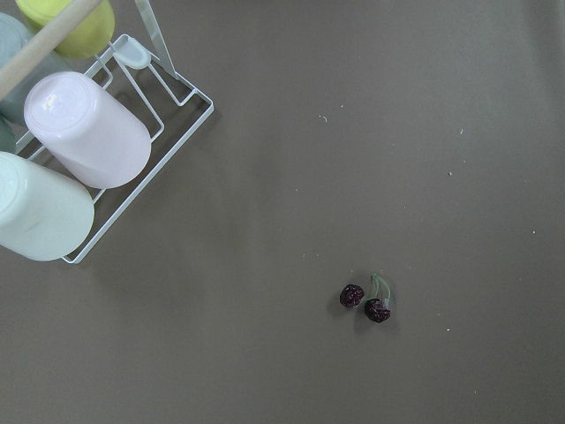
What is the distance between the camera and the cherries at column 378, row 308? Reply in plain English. The estimated depth of the cherries at column 378, row 308 from the camera is 0.425 m.
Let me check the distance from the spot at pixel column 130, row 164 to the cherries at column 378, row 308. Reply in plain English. The cherries at column 378, row 308 lie at a distance from the spot at pixel column 130, row 164 of about 0.279 m.
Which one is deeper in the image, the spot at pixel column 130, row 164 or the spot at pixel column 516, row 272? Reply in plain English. Measured from the camera, the farther of the spot at pixel column 516, row 272 and the spot at pixel column 130, row 164 is the spot at pixel column 516, row 272.
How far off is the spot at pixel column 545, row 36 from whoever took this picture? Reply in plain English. The depth of the spot at pixel column 545, row 36 is 0.519 m.
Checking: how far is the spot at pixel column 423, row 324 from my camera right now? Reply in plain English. The depth of the spot at pixel column 423, row 324 is 0.447 m.
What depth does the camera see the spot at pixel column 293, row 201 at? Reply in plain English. The distance between the camera and the spot at pixel column 293, row 201 comes out to 0.457 m.
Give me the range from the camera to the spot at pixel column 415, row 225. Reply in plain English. From the look of it, the spot at pixel column 415, row 225 is 0.465 m from the camera.
